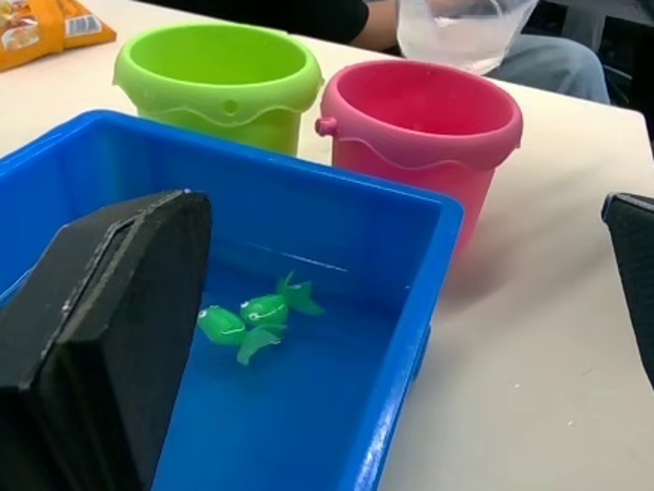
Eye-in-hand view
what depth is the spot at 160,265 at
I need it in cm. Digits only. 7.4
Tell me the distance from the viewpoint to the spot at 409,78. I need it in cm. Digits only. 36.3
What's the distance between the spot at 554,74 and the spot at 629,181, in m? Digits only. 0.462
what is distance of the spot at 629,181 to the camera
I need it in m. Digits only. 0.441
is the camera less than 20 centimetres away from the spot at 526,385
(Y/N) N
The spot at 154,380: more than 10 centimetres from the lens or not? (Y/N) N
